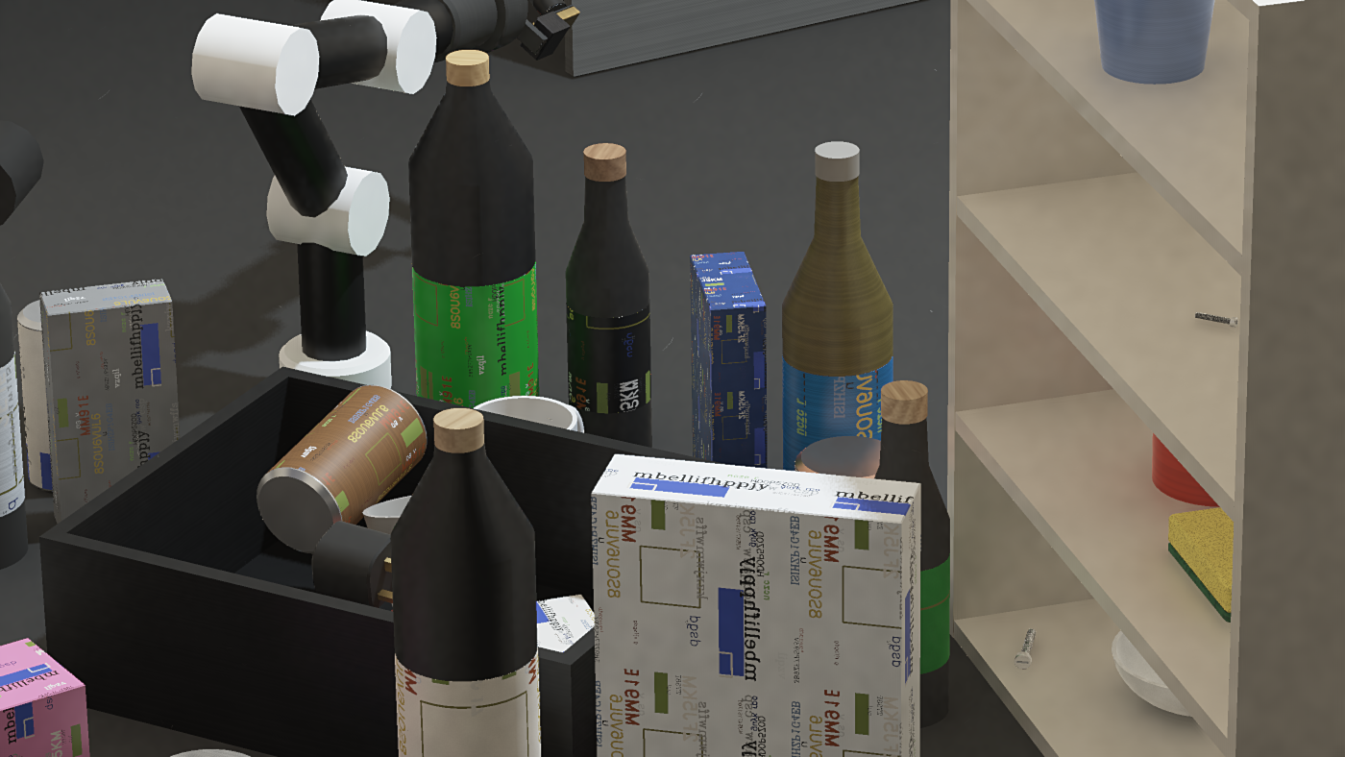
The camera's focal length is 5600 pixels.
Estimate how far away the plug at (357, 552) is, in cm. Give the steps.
Actual size ≈ 4.8 cm
Edge pixels: (347, 599), (364, 527)
Apparent size = √((364 − 347)² + (599 − 527)²) = 74 px
Depth = focal length × actual size ÷ apparent size = 5600 × 4.8 ÷ 74 = 363.2 cm
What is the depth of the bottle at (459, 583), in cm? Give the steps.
Actual size ≈ 8.7 cm
Edge pixels: (392, 585), (535, 581)
Apparent size = √((535 − 392)² + (585 − 581)²) = 143 px
Depth = focal length × actual size ÷ apparent size = 5600 × 8.7 ÷ 143 = 340.7 cm
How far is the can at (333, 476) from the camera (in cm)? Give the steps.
Actual size ≈ 13.2 cm
Edge pixels: (275, 535), (408, 402)
Apparent size = √((408 − 275)² + (535 − 402)²) = 188 px
Depth = focal length × actual size ÷ apparent size = 5600 × 13.2 ÷ 188 = 393.2 cm
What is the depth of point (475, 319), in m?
3.952
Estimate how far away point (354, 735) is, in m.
3.602
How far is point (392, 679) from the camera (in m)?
3.569
